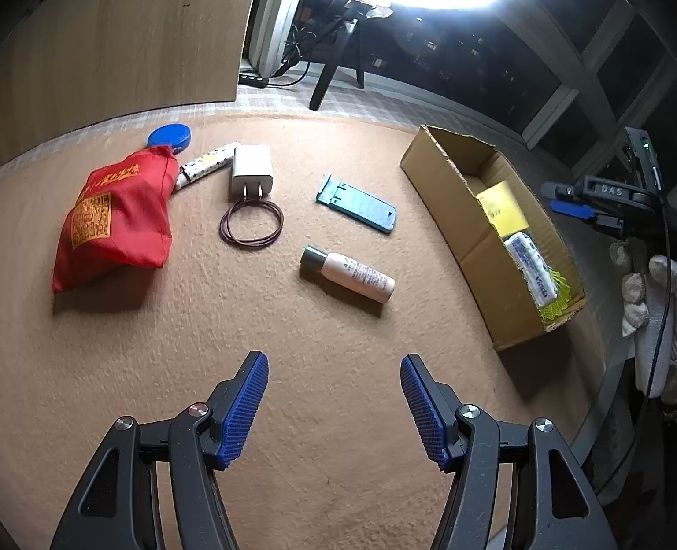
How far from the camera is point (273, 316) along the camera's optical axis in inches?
7.02

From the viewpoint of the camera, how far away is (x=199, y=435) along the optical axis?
0.205 feet

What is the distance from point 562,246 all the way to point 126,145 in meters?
0.553

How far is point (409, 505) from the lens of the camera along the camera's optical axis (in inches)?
5.33

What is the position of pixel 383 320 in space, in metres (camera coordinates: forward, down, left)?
(0.203, 0.034, -0.034)

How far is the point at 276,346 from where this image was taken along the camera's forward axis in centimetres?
16.9

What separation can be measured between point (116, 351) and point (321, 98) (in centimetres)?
38.6

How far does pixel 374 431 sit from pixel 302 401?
0.053m

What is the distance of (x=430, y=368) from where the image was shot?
0.639 feet

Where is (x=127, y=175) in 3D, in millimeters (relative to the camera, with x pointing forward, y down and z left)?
(140, -73, 149)

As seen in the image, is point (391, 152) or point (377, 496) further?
point (391, 152)

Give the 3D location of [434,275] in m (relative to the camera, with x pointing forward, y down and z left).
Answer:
(0.243, 0.000, -0.090)

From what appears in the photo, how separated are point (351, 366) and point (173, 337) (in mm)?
121

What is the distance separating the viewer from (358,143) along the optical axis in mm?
317

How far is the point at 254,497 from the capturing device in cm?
11.6

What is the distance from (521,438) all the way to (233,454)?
91mm

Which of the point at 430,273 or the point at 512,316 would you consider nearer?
the point at 512,316

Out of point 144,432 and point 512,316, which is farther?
point 512,316

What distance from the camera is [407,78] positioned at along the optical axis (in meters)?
0.489

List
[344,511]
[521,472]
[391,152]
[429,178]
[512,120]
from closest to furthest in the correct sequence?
1. [521,472]
2. [344,511]
3. [429,178]
4. [391,152]
5. [512,120]

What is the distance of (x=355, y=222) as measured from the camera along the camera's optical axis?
0.801 feet

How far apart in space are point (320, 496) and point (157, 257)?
18.3 cm

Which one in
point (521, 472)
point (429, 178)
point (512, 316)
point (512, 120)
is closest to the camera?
point (521, 472)
